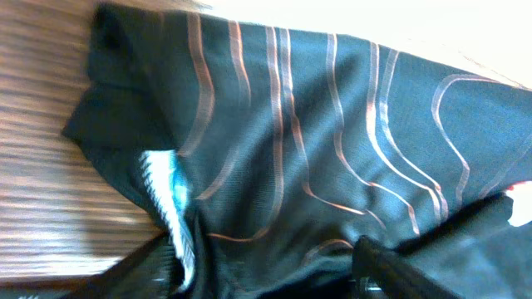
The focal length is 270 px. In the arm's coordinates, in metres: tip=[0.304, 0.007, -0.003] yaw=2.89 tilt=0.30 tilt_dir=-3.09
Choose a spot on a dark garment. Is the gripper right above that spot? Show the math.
Dark garment: pixel (342, 139)
Where the gripper would land: (264, 245)
Offset right in the image ≈ 0.027 m
Offset up in the image ≈ 0.037 m
Image right, in the arm's axes = (cos(yaw), sin(yaw)) = (cos(2.89), sin(2.89)) = (-0.969, 0.249)
Image up, in the arm's axes = (-sin(yaw), cos(yaw)) = (-0.249, -0.969)
Move = offset right × image right + offset up × image up = 0.027 × (-0.969, 0.249) + 0.037 × (-0.249, -0.969) = (-0.035, -0.029) m
New position = tip + move = (0.304, 0.007) + (-0.035, -0.029) = (0.269, -0.022) m
Length of the move = √((-0.035)² + (-0.029)²) = 0.045 m
Lined up (within 0.02 m)? 0.045 ≥ 0.02, so no
